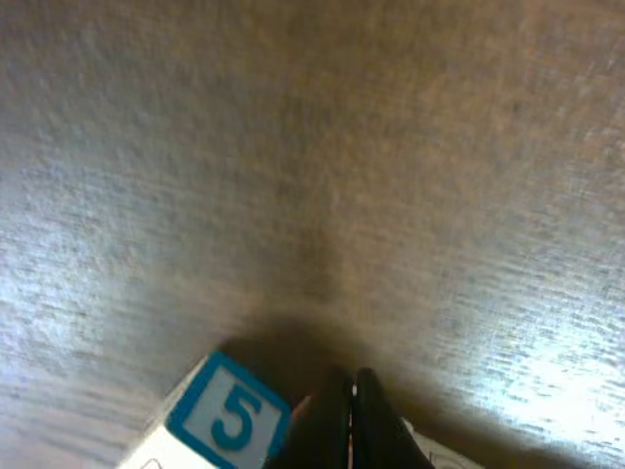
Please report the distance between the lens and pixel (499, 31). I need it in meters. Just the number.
0.08
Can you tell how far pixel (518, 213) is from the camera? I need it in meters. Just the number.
0.10
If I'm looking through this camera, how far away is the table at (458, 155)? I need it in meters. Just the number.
0.09
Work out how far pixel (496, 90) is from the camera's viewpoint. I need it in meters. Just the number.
0.09
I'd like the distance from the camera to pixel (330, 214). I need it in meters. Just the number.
0.10
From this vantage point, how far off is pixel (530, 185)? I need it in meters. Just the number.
0.09
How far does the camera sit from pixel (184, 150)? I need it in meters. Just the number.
0.11
